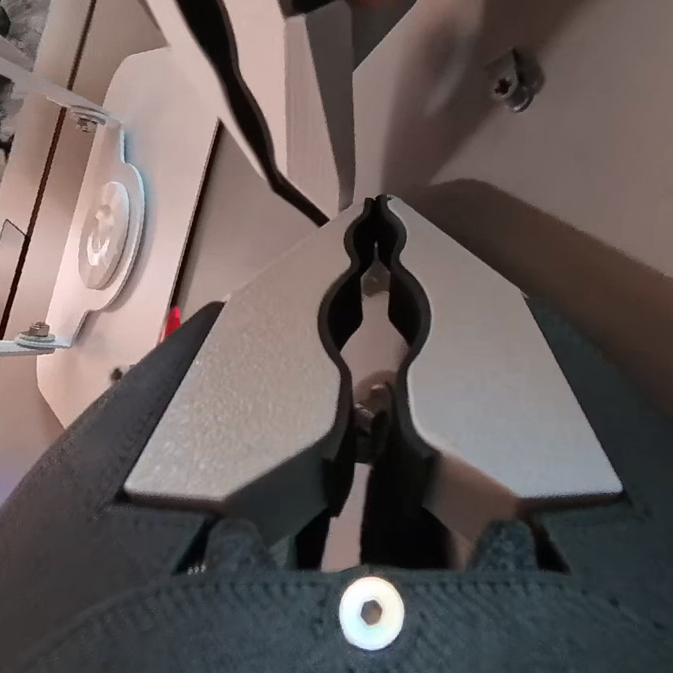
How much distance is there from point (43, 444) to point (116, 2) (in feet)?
1.037

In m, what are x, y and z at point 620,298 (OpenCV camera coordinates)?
(0.060, -0.009, 0.105)

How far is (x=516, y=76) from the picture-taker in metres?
0.115

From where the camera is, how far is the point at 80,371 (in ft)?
1.033

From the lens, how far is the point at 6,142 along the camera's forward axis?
3409mm

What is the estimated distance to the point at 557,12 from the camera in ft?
0.379

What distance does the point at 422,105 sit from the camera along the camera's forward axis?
146mm

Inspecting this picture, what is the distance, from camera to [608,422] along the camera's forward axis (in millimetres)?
72

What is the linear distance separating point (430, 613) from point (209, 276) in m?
0.194

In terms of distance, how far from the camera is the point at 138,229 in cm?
26.8

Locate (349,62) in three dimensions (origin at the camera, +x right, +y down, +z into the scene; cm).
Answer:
(0.3, -6.0, 10.3)

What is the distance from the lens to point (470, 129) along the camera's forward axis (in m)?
0.133

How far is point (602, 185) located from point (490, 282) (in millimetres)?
39

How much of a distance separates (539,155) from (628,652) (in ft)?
0.339

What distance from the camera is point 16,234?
0.483 metres

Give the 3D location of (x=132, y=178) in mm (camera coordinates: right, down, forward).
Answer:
(-111, -90, 282)
